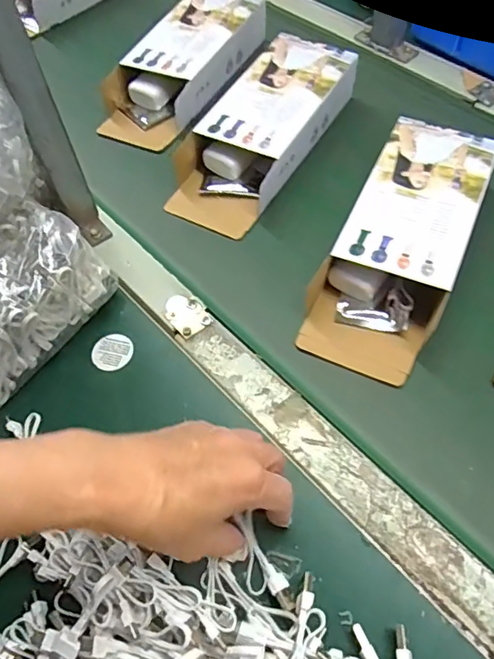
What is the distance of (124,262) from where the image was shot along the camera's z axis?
0.49m

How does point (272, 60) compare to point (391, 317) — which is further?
point (272, 60)

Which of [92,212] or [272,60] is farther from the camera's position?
[272,60]

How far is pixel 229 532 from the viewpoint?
30.9 centimetres

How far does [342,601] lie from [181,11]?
65.4 cm

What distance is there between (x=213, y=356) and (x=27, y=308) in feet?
0.49

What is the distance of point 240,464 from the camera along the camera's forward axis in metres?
0.28

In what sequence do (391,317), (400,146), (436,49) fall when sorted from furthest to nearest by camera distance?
(436,49)
(400,146)
(391,317)

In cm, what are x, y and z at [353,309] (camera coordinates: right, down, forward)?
(9.4, -1.7, 44.8)

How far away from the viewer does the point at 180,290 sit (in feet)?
1.52

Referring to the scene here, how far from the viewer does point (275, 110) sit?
521 millimetres

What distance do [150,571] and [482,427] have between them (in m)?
0.26

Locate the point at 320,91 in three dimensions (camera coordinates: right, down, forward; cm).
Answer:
(7.6, -24.5, 52.7)

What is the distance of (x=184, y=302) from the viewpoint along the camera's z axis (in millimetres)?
455

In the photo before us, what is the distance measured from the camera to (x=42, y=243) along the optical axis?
0.38 m

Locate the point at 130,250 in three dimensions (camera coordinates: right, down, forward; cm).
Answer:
(-11.4, -7.7, 49.9)

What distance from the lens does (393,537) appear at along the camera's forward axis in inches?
13.62

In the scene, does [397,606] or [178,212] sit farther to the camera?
[178,212]

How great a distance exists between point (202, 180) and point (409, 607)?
1.411 ft

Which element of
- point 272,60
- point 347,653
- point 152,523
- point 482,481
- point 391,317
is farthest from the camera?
point 272,60

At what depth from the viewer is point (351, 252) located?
0.42 metres

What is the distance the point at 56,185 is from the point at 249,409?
0.26 m

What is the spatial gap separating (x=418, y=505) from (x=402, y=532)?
0.075 feet
